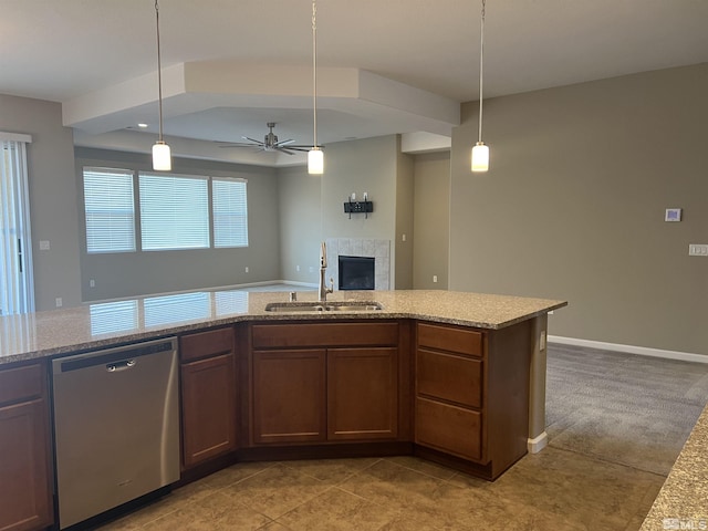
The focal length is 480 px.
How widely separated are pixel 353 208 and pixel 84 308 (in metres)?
6.16

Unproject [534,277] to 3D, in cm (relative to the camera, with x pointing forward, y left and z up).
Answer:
(576, -215, -14)

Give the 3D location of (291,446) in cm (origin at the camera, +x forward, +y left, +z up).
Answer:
(284, 37, -106)

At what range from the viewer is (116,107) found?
5.47 meters

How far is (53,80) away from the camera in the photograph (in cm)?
520

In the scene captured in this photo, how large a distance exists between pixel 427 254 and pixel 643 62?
4.51m

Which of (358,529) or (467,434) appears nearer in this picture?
(358,529)

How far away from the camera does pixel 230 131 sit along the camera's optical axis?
7867mm

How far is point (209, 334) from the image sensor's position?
2600 millimetres

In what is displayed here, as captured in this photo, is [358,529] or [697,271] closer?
[358,529]

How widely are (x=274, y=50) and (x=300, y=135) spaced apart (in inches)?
156

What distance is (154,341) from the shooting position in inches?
92.2

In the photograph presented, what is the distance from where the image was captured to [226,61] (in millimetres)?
4582

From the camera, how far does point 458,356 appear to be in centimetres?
262

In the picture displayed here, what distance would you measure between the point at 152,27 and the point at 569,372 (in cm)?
466

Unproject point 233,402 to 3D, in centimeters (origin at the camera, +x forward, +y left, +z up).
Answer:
(274, 68, -77)

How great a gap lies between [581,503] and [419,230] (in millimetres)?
6473

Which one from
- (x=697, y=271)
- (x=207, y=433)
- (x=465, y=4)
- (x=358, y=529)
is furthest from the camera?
(x=697, y=271)

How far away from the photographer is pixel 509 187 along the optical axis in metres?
5.89

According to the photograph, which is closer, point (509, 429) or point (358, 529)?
point (358, 529)

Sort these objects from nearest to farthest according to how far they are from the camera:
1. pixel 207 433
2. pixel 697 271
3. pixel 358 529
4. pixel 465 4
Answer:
pixel 358 529, pixel 207 433, pixel 465 4, pixel 697 271

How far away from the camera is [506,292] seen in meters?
5.99

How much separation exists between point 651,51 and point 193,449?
16.0ft
